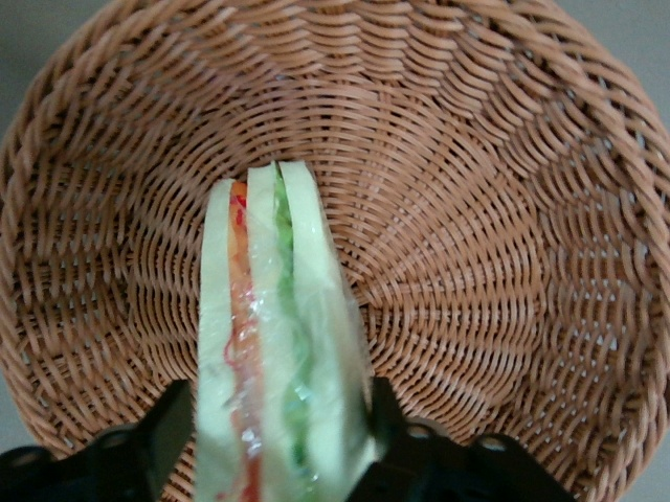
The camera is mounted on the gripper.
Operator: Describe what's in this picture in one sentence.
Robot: A black gripper holds a clear-wrapped, layered white-bread sandwich with red and green fillings over a round brown woven basket.
Operator: distance camera point column 252, row 45
Use centimeters.
Robot: 16.4cm.
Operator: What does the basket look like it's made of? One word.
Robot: Wicker
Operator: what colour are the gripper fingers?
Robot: Black
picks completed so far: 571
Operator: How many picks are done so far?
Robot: 571 picks
Operator: depth from camera for point column 113, row 199
Use centimeters.
Robot: 19.6cm.
Operator: Guess how far the sandwich seen at column 274, row 345 is from the lens. Use centimeters.
Robot: 14.3cm.
Operator: Distance between point column 554, row 417 and the sandwich seen at column 274, row 345 please
Use centimeters.
Robot: 14.3cm.
